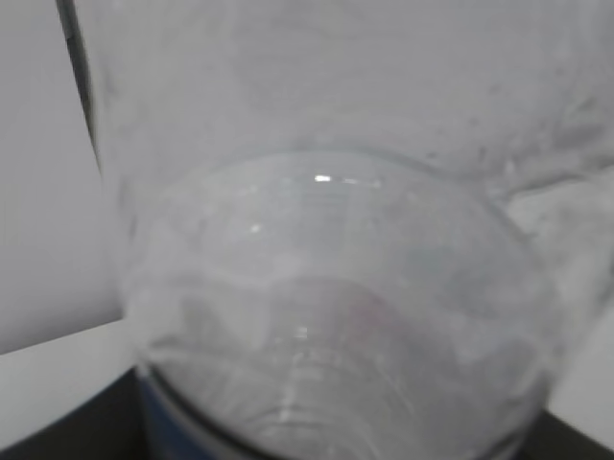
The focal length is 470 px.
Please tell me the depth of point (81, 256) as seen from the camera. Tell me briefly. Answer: 265 mm or so.
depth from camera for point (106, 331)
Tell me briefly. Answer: Looks like 254 mm.
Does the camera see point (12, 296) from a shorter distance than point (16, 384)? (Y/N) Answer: N
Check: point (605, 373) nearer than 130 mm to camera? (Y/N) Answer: N
